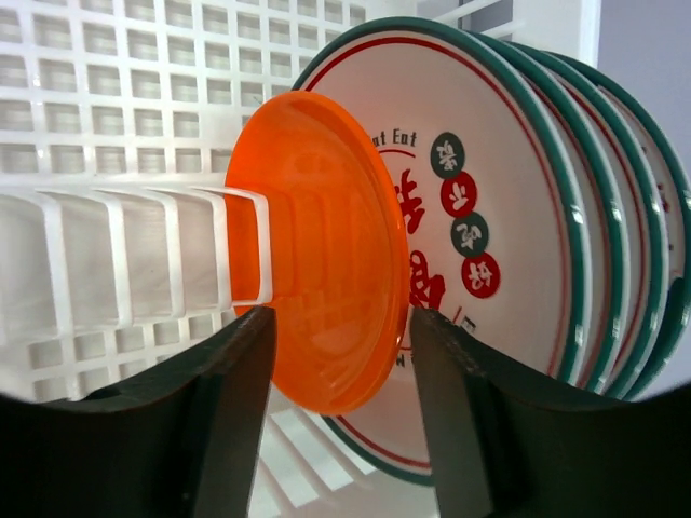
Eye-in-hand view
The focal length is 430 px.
Distance, pixel x=289, y=95 to pixel x=263, y=36? Measure in inches. 3.7
Which is nearer to the camera, would you say: pixel x=263, y=36 or pixel x=289, y=95? pixel x=289, y=95
Say how far pixel x=395, y=377 is from pixel x=421, y=190. Measure in inches. 3.4
distance from camera to pixel x=311, y=375? Measure in inches. 8.3
